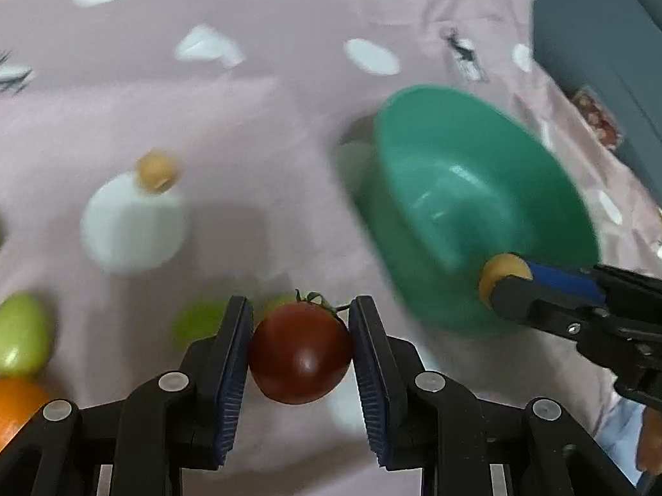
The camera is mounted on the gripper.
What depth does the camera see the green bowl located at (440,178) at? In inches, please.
13.5 inches
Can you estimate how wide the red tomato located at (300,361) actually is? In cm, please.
3.2 centimeters
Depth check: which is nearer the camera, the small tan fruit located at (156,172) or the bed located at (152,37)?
the small tan fruit
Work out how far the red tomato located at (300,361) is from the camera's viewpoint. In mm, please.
101 millimeters
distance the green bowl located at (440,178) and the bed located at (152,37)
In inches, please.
12.0 inches
